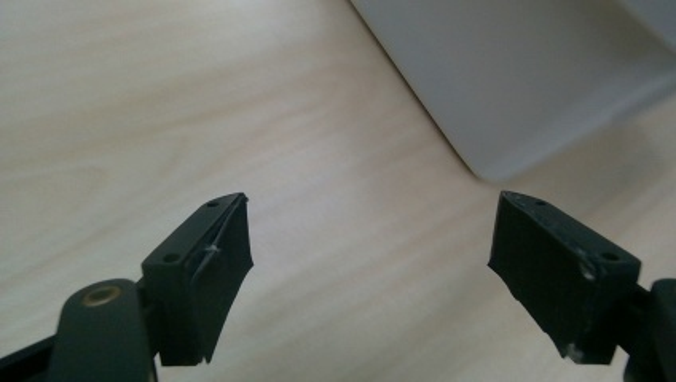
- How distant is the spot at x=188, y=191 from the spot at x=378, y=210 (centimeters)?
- 9.9 centimeters.
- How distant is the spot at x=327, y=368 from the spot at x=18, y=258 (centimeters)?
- 14.6 centimeters.
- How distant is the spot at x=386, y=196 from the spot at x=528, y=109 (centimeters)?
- 8.0 centimeters.
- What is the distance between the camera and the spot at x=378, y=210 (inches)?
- 7.4 inches.
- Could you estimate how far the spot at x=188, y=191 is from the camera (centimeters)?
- 17.5 centimeters.
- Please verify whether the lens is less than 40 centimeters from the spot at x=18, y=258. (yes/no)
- Yes.
